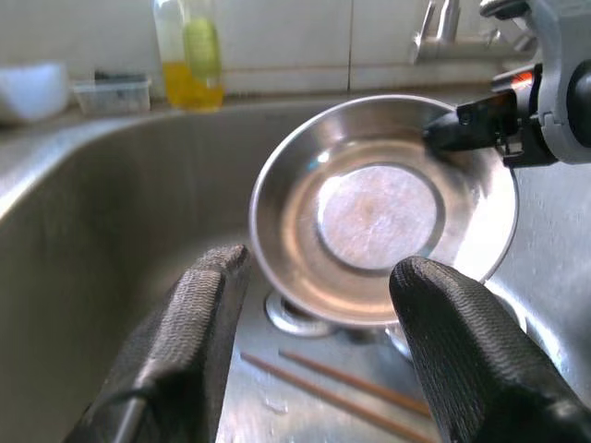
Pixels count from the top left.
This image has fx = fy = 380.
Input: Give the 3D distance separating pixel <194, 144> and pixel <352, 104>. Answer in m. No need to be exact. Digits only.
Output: 0.24
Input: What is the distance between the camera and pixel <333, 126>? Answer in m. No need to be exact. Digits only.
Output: 0.30
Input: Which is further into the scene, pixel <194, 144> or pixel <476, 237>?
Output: pixel <194, 144>
